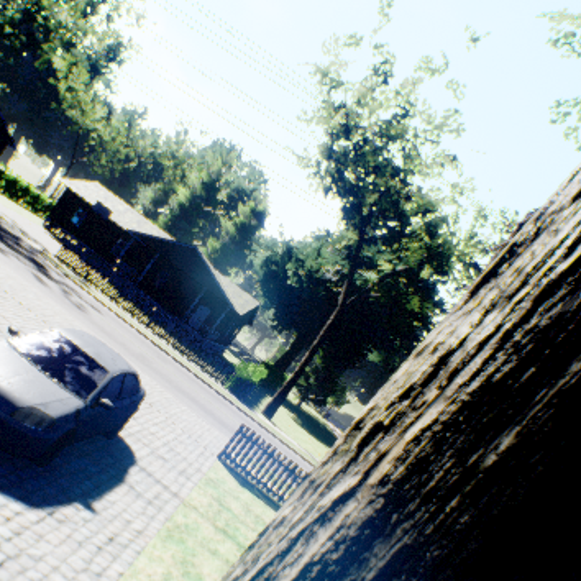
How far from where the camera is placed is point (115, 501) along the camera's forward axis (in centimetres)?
791

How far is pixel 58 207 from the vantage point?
49351mm

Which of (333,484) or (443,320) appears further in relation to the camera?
(443,320)

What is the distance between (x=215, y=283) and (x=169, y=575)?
36775mm

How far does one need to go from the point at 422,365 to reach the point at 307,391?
216 feet

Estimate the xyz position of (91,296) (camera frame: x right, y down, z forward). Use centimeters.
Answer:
(-1102, 39, 2811)

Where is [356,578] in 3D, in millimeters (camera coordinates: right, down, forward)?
(165, 717, 1246)

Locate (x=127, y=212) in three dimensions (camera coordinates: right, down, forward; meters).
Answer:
(-16.42, -7.55, 52.36)

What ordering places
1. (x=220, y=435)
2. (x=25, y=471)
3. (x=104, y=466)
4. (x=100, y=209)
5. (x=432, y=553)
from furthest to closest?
(x=100, y=209)
(x=220, y=435)
(x=104, y=466)
(x=25, y=471)
(x=432, y=553)

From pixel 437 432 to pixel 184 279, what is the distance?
4805cm

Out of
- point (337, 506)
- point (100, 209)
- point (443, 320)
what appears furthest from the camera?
point (100, 209)

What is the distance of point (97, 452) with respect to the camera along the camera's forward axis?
30.2ft

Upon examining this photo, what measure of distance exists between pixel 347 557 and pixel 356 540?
1.9 inches

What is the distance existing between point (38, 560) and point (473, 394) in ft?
19.1

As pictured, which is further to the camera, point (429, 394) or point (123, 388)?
point (123, 388)

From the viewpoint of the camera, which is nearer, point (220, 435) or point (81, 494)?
point (81, 494)

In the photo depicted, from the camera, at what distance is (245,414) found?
27167 mm

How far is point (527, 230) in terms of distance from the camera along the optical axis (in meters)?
1.70

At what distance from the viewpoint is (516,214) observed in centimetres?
3844

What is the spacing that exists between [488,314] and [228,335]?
169 ft

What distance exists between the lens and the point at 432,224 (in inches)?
1357

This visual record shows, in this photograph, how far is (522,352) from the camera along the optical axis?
1.39 metres

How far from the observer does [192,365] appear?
30.1m
